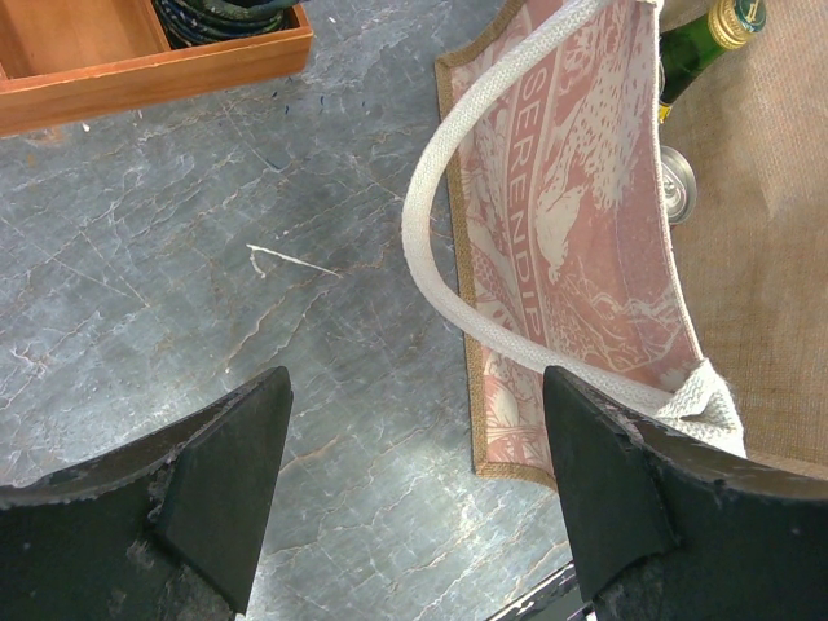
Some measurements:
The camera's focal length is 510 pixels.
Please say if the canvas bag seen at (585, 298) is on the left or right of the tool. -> Right
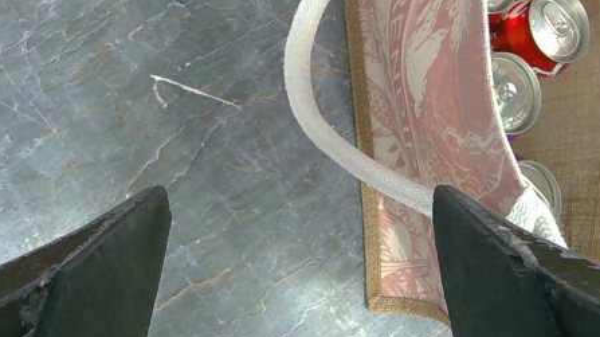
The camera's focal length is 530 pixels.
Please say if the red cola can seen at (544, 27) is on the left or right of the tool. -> Right
